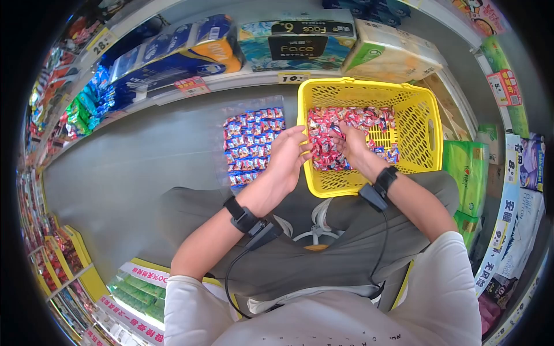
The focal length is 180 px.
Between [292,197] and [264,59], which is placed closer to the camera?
[264,59]

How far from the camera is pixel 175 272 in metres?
0.231

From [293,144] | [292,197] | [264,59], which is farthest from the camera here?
[292,197]

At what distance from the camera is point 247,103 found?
575 mm

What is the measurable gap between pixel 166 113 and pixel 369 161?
2.668 feet

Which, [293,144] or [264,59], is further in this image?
[264,59]

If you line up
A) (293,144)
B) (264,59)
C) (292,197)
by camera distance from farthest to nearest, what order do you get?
(292,197), (264,59), (293,144)

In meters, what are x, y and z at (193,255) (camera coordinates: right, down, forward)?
(-0.154, 0.124, 0.245)

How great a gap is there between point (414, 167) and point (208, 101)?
823 millimetres

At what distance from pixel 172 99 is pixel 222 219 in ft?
1.902

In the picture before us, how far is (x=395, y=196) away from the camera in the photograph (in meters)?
0.315

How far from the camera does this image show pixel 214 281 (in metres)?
0.343

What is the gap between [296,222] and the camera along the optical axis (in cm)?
70.3

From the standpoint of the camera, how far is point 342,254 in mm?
366

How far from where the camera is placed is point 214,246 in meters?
0.259

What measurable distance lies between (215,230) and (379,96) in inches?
24.18

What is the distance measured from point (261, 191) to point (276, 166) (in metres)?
0.047

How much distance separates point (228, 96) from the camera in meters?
0.595

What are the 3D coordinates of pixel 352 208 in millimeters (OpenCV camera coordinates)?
(186, 79, 474)

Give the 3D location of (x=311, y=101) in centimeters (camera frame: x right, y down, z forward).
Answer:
(8.0, -25.1, 52.6)

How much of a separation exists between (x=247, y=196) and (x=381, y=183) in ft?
0.871

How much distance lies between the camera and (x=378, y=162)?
338 millimetres
